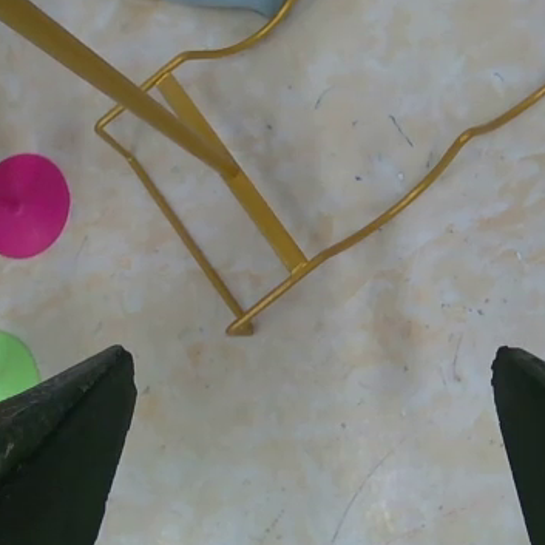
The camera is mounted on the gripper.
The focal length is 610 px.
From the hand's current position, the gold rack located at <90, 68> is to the left.
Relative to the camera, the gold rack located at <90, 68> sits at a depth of 21.2 centimetres.
